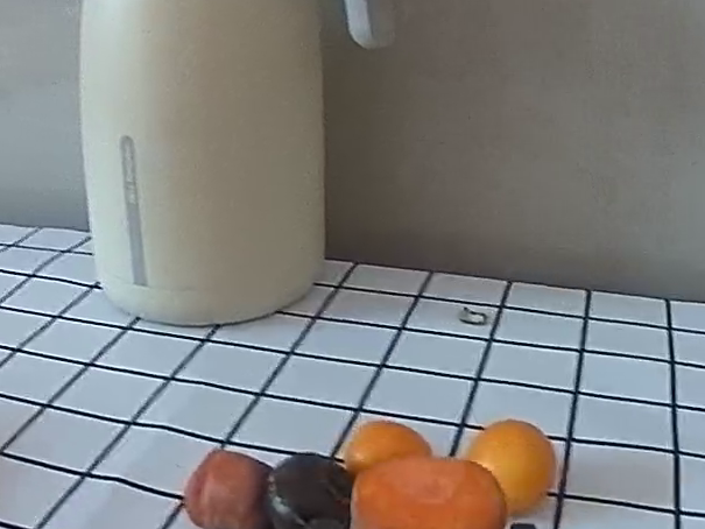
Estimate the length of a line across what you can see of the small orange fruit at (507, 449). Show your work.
Physical size ≈ 3.3 cm
Edges: (489, 425), (543, 495)
Size in the image = √((543 - 489)² + (495 - 425)²) = 88 px
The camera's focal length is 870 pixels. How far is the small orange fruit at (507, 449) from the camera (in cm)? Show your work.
Distance from the camera = focal length × physical size / size in the image = 870 × 3.3 / 88 = 32.6 cm
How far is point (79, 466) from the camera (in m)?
0.343
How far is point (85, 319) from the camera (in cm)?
45.7
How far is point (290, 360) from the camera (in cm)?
42.9
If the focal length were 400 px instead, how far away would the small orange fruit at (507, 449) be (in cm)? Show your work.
Distance from the camera = focal length × physical size / size in the image = 400 × 3.3 / 88 = 15.0 cm
